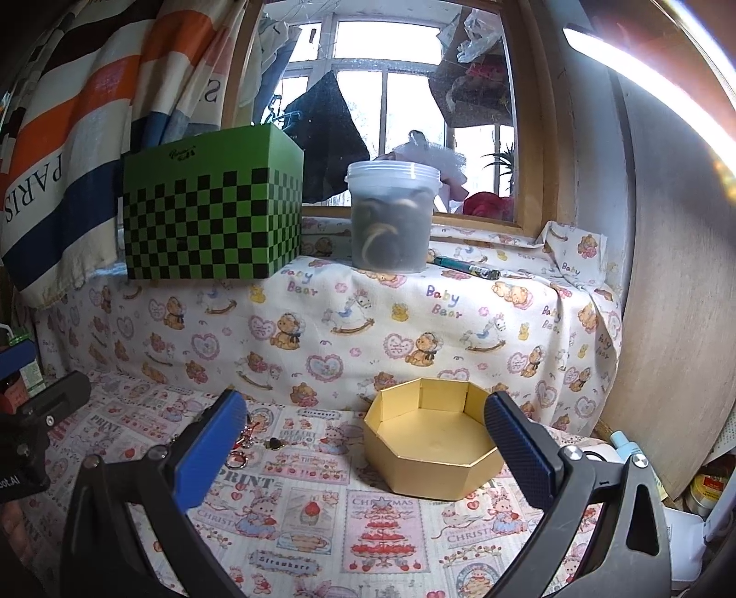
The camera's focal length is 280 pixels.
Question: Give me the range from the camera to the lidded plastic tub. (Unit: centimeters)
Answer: About 24.4 cm.

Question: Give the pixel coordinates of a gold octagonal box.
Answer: (433, 451)

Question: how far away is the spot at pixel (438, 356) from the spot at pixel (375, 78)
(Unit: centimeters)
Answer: About 176.1 cm.

